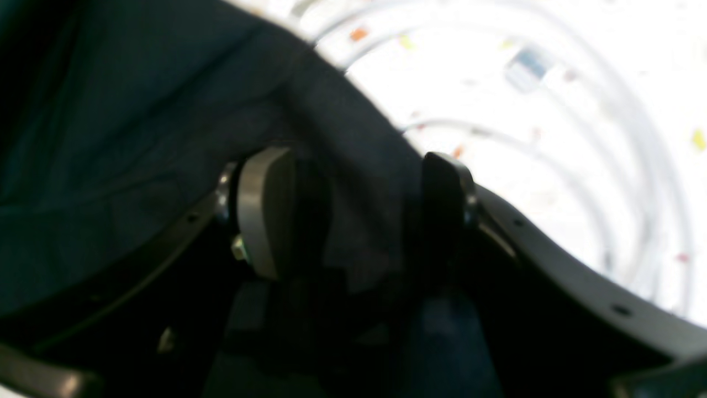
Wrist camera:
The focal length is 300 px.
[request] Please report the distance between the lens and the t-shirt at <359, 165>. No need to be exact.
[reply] 12 cm
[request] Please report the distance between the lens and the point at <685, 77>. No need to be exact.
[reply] 12 cm
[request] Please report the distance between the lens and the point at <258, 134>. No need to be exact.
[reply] 12 cm
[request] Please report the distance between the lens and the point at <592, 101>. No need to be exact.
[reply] 12 cm
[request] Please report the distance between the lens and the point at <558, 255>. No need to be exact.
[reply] 6 cm
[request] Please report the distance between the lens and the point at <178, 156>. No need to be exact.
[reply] 12 cm
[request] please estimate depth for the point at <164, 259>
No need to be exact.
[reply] 6 cm
